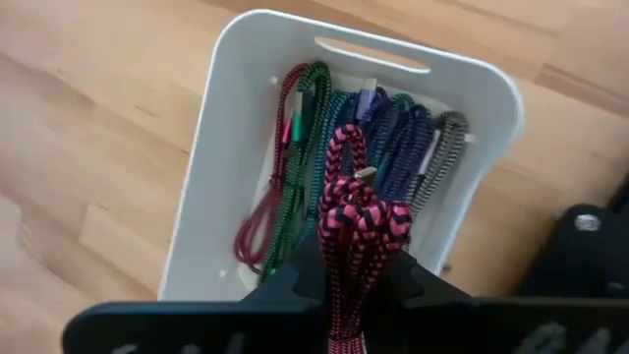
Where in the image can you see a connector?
(363,177)

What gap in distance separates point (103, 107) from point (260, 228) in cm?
18.1

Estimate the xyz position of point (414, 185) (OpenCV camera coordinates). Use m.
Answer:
(0.064, 0.004, 0.200)

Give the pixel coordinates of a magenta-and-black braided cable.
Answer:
(356, 221)

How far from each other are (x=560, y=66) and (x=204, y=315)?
0.235 m

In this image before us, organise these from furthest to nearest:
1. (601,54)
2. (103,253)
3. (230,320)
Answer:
(103,253)
(601,54)
(230,320)

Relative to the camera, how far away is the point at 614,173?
184mm

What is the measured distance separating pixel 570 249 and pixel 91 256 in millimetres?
380

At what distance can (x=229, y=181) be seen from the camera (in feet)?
0.692

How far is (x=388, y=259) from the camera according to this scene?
7.0 cm

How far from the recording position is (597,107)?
0.184 meters

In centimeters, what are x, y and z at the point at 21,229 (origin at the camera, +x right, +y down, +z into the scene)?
(-30.1, 5.2, 32.6)

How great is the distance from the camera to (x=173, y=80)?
0.847ft

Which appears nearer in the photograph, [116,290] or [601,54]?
[601,54]

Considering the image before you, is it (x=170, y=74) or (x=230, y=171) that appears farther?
(x=170, y=74)

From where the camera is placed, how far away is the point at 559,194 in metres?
0.192

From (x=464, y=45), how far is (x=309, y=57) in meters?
0.099

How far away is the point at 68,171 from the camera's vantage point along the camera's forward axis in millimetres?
300

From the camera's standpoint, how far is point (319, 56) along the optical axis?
0.191 m
